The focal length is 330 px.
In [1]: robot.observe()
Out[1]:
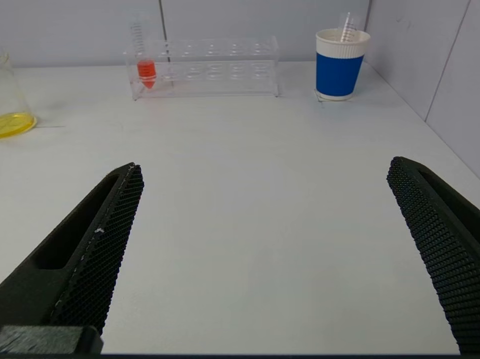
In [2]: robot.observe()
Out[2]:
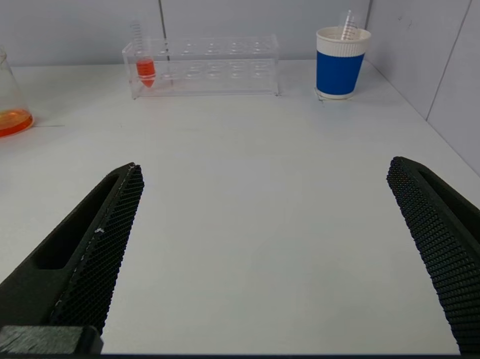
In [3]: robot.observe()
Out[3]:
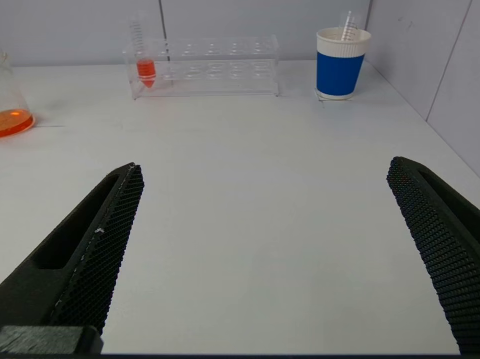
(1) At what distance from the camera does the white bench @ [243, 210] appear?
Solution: 0.314 m.
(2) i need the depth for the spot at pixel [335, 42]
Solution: 0.449 m.
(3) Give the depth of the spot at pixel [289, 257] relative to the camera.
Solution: 0.268 m.
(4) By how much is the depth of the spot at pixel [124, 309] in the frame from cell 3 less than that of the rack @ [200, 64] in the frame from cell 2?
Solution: 0.391 m.
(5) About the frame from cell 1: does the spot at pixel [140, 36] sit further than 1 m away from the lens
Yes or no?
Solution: No.
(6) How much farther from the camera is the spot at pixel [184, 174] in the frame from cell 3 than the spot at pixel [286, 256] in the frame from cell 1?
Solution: 0.092 m.
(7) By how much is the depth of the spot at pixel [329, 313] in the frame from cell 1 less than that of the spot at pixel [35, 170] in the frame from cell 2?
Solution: 0.148 m.
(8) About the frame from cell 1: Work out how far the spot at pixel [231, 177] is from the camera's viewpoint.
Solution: 0.358 m.
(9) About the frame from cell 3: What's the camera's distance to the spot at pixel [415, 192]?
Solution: 0.106 m.
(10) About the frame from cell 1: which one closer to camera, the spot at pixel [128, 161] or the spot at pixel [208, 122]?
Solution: The spot at pixel [128, 161].
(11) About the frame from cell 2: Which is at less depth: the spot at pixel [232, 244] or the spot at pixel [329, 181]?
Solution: The spot at pixel [232, 244].
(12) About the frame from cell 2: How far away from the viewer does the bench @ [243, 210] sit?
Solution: 0.314 m.
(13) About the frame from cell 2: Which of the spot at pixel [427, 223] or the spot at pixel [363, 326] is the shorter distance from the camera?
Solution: The spot at pixel [427, 223].
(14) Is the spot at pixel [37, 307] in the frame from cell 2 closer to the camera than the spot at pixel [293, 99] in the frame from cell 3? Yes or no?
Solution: Yes.
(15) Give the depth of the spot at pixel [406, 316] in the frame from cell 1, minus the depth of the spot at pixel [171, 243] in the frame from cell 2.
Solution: -0.057 m.
